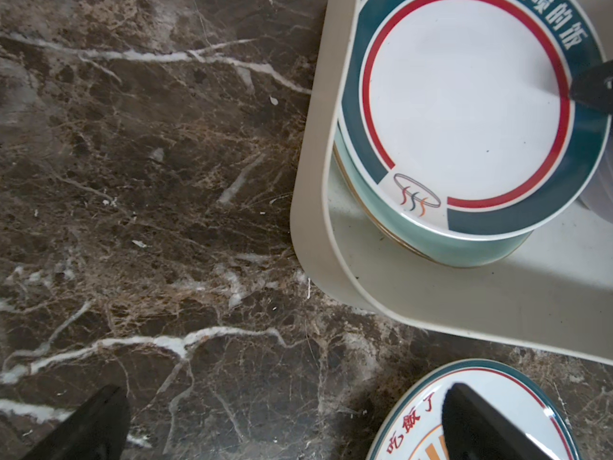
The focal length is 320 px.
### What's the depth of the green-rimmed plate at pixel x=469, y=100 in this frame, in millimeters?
217

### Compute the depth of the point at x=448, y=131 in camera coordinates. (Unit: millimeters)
214

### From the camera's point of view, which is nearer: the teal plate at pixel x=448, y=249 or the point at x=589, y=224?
teal plate at pixel x=448, y=249

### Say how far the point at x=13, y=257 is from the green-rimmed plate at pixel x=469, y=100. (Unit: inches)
10.9

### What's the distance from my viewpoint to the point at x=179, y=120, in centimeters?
19.1

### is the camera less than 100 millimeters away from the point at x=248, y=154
no

